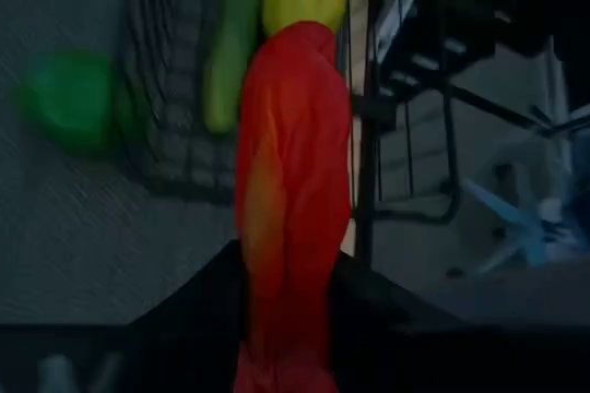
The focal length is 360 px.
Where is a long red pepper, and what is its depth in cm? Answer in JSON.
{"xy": [293, 164], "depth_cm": 8.2}
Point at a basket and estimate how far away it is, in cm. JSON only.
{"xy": [176, 131], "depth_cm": 30.7}
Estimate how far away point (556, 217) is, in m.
1.456
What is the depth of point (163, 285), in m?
0.277
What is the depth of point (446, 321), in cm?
6.2
